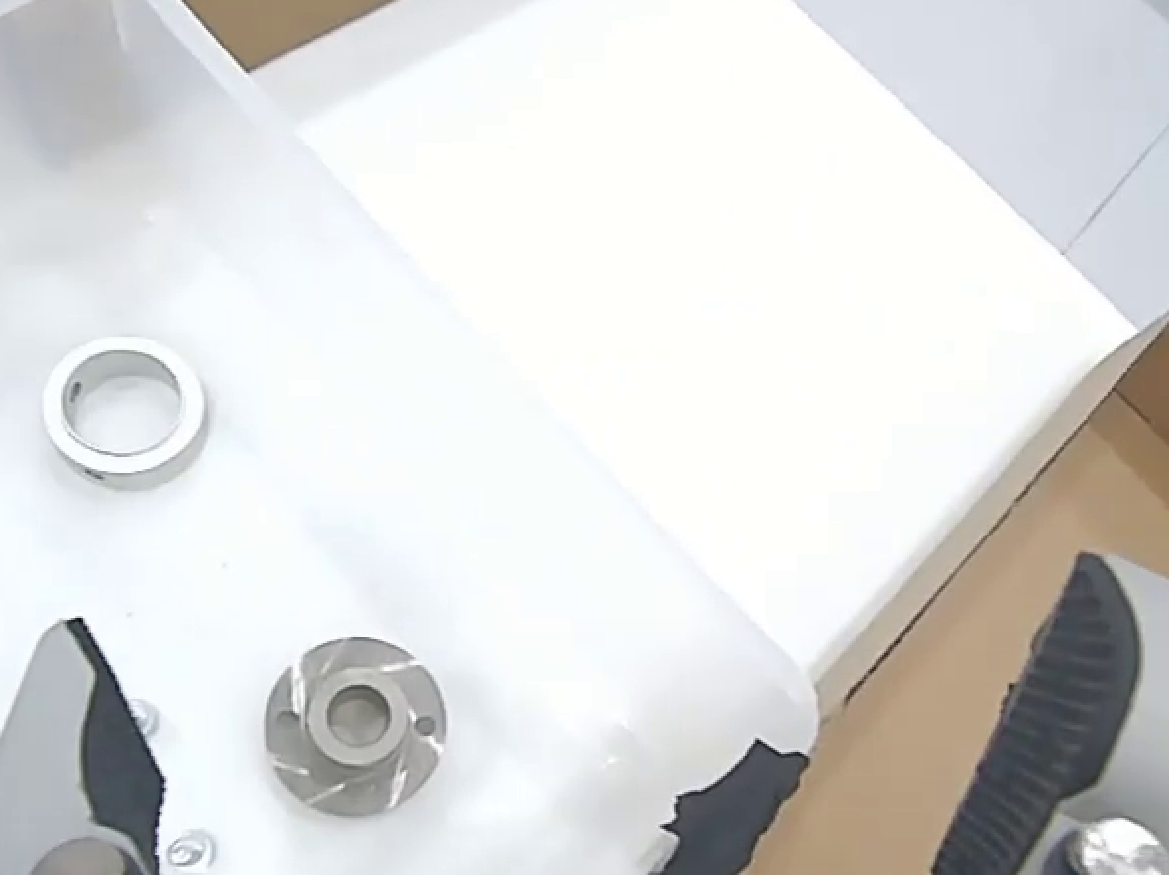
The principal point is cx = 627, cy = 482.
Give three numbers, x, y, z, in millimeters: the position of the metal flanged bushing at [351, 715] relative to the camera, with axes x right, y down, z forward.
[-80, 59, 303]

